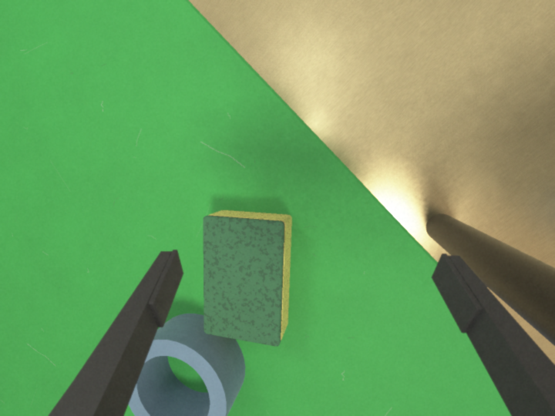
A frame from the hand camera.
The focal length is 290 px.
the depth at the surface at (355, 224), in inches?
9.9
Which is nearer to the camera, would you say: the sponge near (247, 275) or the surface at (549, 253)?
sponge near (247, 275)
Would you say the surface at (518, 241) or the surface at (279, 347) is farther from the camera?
surface at (518, 241)
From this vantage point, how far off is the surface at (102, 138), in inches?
11.9
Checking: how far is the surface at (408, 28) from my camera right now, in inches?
34.7
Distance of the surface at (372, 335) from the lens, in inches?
10.3
